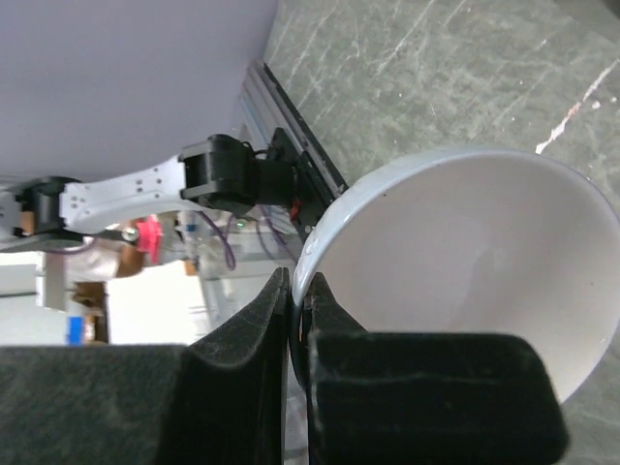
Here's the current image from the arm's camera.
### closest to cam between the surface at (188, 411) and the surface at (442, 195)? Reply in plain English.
It's the surface at (188, 411).

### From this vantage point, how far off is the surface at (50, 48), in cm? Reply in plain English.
It's 55.7 cm away.

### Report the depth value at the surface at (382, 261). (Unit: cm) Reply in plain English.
Depth: 15.7 cm.

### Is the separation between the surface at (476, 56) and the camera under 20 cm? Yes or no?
no

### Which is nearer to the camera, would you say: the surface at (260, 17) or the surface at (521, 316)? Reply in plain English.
I'd say the surface at (521, 316).

